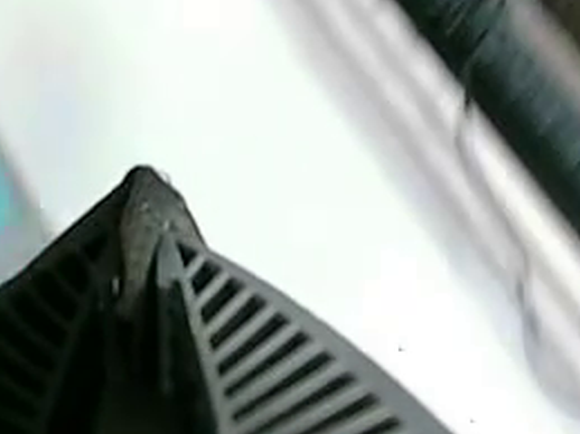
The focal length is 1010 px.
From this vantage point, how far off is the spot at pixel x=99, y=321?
The camera is 11.5cm from the spot at pixel x=99, y=321.
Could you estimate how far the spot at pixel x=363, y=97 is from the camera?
Approximately 52.7cm.
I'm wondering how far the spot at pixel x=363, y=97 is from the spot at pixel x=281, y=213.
I get 8.0cm.
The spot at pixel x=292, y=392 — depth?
The camera is 9.9cm from the spot at pixel x=292, y=392.
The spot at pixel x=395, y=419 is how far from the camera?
It's 9.6cm away.
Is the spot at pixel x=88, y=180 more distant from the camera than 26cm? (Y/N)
Y
